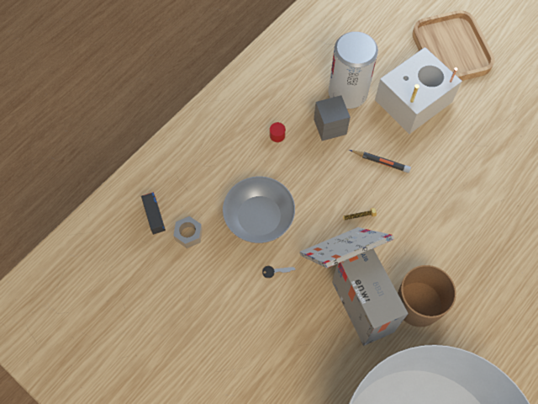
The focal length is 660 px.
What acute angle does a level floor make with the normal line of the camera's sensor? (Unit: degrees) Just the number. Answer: 66
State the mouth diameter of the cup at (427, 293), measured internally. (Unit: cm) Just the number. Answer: 7
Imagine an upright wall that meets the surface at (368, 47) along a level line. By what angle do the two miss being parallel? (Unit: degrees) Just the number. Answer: 90
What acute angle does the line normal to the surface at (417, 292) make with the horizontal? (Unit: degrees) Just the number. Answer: 90
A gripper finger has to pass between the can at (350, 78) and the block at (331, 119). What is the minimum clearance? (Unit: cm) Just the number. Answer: 1
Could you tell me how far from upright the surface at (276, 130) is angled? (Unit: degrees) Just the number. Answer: 89
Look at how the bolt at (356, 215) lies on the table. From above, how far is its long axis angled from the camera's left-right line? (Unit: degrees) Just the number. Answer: 12
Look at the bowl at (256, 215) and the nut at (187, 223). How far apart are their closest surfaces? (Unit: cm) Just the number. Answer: 4
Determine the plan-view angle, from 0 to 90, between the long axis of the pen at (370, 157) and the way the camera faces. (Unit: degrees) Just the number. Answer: 68
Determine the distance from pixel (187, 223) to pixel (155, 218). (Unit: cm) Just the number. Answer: 5
